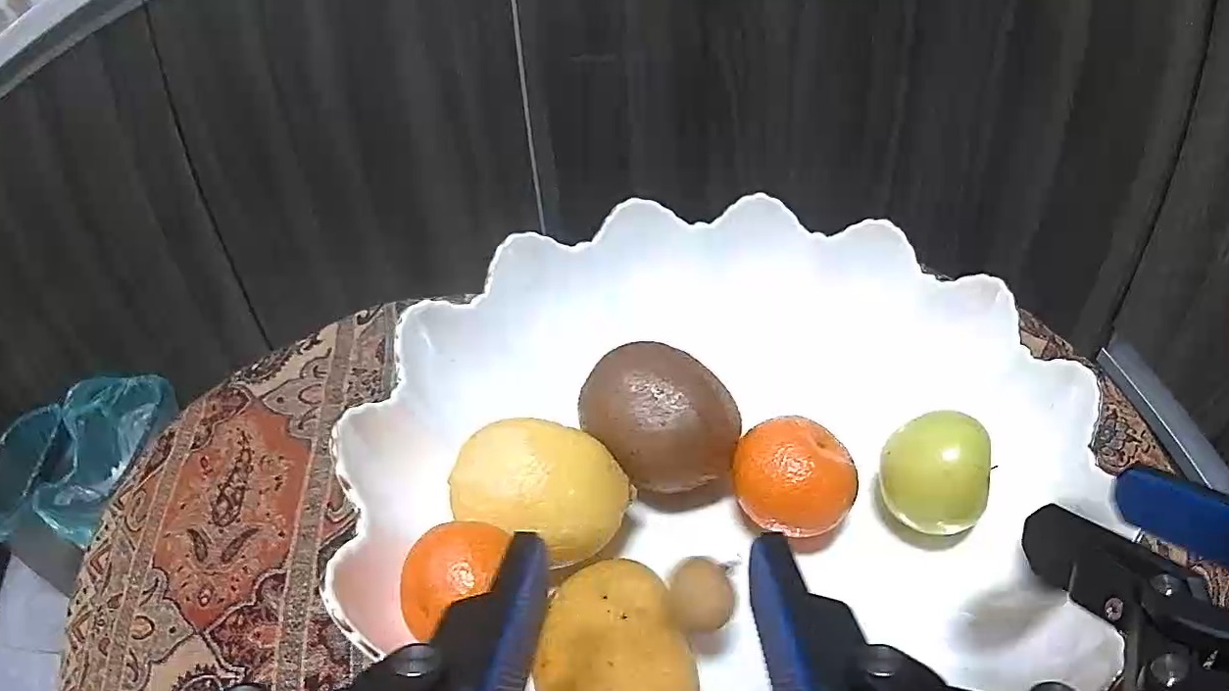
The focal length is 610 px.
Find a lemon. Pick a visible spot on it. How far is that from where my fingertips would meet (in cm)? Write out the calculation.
Where the fingertips would meet: at (646, 551), depth: about 13.1 cm
Lemon: at (538, 489), depth: about 19.1 cm
Ahead = object depth - fingertip depth = 19.1 - 13.1 = 6.0 cm
Right of the fingertips: about -3.5 cm
Down from the fingertips: about -0.4 cm
Straight-line distance = sqrt(ahead^2 + right^2 + down^2) = sqrt(6.0^2 + (-3.5)^2 + (-0.4)^2) = 7.0 cm
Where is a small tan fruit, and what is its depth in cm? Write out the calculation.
Pixel: (705, 590)
Opposite edges: (673, 605), (733, 585)
Span in pixels = sqrt((733 - 673)^2 + (605 - 585)^2) = 63 px
Physical span: about 1.8 cm
Depth = focal length * physical span / span in pixels = 610 * 1.8 / 63 = 17.4 cm
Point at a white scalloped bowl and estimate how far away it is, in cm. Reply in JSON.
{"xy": [753, 222], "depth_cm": 29.0}
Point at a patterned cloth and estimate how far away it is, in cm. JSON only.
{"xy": [214, 512], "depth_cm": 24.3}
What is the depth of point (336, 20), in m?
0.460
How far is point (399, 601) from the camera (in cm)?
16.9
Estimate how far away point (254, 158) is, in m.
0.533
